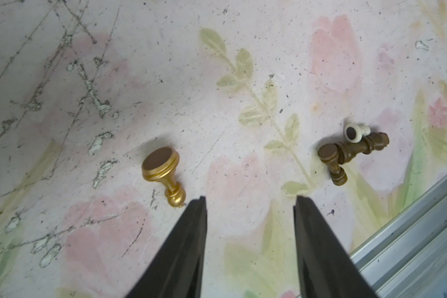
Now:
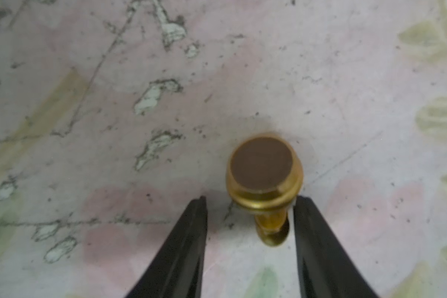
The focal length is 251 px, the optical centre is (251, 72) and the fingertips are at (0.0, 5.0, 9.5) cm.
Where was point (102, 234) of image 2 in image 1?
[77, 236]
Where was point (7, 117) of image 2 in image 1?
[14, 176]
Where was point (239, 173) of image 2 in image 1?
[146, 166]
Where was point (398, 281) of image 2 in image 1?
[264, 215]
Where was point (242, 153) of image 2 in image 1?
[148, 158]
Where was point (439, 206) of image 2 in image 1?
[269, 163]
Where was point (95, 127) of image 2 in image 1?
[67, 168]
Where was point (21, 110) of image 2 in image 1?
[23, 170]
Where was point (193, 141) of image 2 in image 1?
[124, 162]
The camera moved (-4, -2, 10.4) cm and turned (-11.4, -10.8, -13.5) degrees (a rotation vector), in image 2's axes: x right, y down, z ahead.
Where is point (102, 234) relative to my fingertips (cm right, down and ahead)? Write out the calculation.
Same point in image 1: (77, 236)
Lens distortion: small
With the camera's turn undone = (77, 236) rotated by (11.4, 10.8, 13.5) degrees = (129, 129)
Shift in y = 129 - 234 = -105 px
Pixels from centre = 129 - 72 = 57 px
Depth = (focal length · move down - pixels from centre · move ahead) / shift = (251 · (-2) - 57 · 10.4) / (-105) = (-502 - 592.8) / (-105) = -1094.8 / (-105) = 10.4 cm
Right of the camera ≈ -6.1 cm
Down from the camera ≈ 6.3 cm
Offset = (right, down, depth) - fingertips = (-6.1, 6.3, 10.4) - (0.0, 5.0, 9.5) = (-6.1, 1.3, 0.9) cm
Would closing now pinch that exact spot? no
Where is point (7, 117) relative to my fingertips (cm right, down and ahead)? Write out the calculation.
Same point in image 1: (14, 176)
Lens distortion: small
With the camera's turn undone = (14, 176) rotated by (11.4, 10.8, 13.5) degrees = (88, 69)
Shift in x = 88 - 7 = 81 px
Pixels from centre = 88 - 251 = -163 px
Depth = (focal length · move right - pixels from centre · move ahead) / shift = (251 · (-4) - (-163) · 10.4) / 81 = (-1004 - (-1695.2)) / 81 = 691.2 / 81 = 8.5 cm
Right of the camera = (x - centre x) · depth / focal length = (7 - 251) · 8.5 / 251 = -8.3 cm
Down from the camera = (y - centre y) · depth / focal length = (117 - 72) · 8.5 / 251 = 1.5 cm
Offset = (right, down, depth) - fingertips = (-8.3, 1.5, 8.5) - (0.0, 5.0, 9.5) = (-8.3, -3.5, -1.0) cm
Would closing now pinch that exact spot? no
